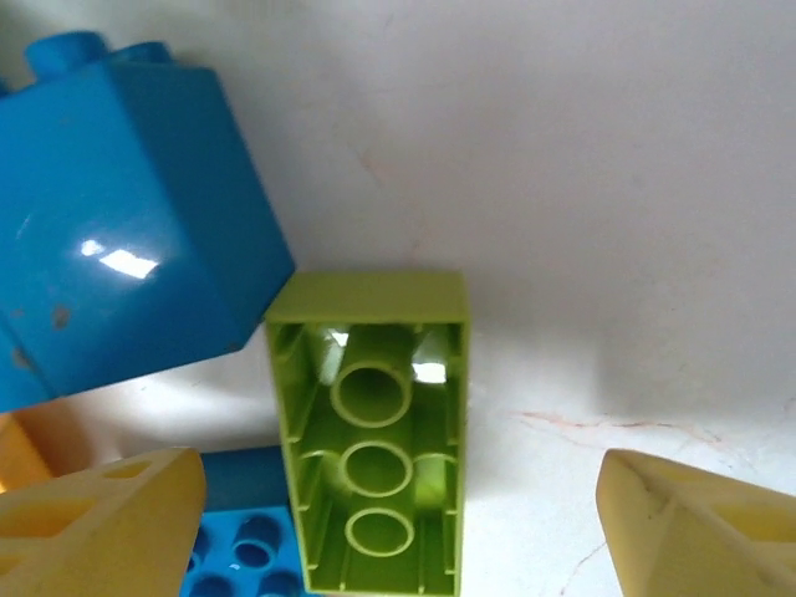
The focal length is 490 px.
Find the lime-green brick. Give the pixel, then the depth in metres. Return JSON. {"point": [370, 429], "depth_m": 0.086}
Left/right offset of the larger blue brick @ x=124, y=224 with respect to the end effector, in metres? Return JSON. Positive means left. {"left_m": 0.035}
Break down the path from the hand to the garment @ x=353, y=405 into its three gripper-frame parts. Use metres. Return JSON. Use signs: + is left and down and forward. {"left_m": null, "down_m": null, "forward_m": null}
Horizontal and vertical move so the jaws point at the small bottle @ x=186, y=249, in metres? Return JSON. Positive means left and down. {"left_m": null, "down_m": null}
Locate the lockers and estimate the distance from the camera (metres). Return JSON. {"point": null, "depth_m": null}
